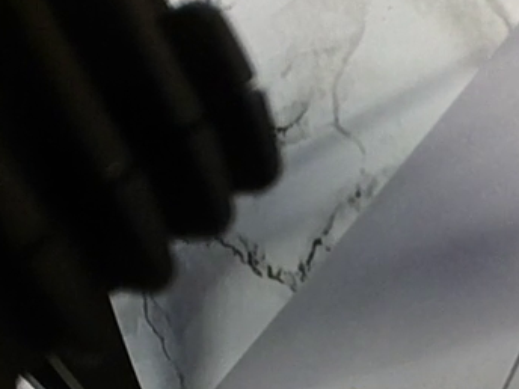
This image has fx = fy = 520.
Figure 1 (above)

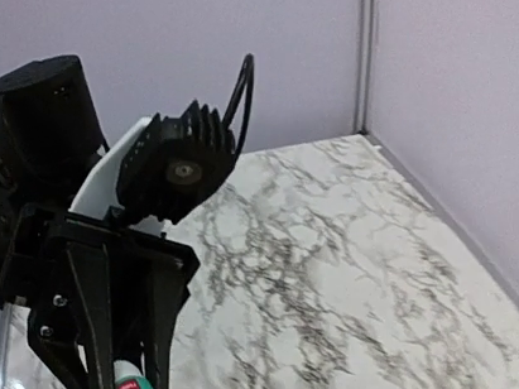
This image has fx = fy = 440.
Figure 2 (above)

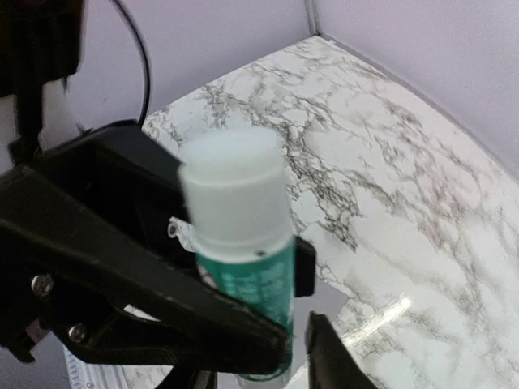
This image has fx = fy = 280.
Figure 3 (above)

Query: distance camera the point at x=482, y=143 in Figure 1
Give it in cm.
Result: 9.1 cm
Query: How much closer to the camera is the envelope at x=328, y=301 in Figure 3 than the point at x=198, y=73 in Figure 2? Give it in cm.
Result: 48.3 cm
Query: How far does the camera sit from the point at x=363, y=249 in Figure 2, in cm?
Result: 65.1 cm
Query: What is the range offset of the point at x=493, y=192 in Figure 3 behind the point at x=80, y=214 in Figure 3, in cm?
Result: 28.3 cm
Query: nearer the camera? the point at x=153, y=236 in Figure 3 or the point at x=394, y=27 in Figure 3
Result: the point at x=153, y=236 in Figure 3
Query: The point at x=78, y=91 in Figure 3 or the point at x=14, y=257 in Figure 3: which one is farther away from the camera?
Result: the point at x=78, y=91 in Figure 3
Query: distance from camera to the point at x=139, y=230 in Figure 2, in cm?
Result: 22.3 cm
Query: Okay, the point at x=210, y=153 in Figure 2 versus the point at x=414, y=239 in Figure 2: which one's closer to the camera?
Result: the point at x=210, y=153 in Figure 2
